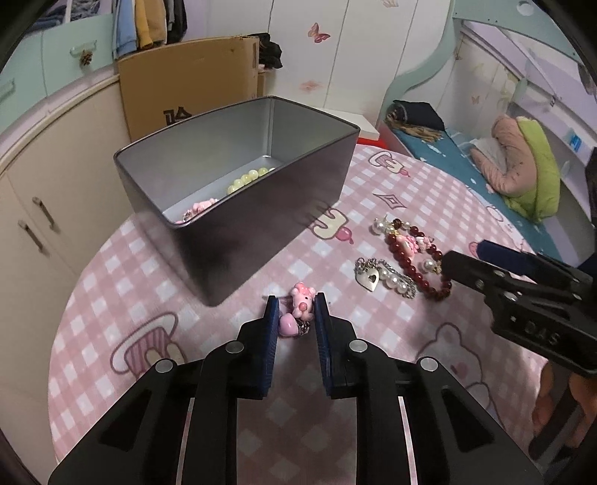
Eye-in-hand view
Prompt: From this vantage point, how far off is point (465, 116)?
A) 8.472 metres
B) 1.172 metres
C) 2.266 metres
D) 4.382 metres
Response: B

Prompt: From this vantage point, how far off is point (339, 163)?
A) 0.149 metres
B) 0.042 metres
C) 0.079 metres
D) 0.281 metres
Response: A

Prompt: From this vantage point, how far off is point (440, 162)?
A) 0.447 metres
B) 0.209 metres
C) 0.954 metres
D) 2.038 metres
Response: C

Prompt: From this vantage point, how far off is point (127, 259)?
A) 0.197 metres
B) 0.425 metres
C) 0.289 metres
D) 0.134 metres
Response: D

